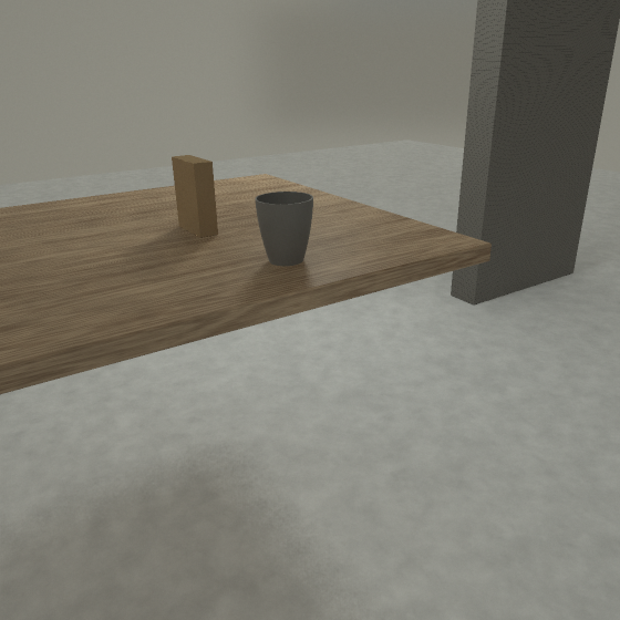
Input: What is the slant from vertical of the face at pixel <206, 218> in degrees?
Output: 0
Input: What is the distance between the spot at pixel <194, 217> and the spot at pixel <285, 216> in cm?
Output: 23.2
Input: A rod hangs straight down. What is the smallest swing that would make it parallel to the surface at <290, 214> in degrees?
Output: 4
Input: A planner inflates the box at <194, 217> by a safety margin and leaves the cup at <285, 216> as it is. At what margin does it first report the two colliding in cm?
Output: 13.8
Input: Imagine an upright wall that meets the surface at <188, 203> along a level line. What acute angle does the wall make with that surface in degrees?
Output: 0
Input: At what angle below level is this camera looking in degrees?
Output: 24
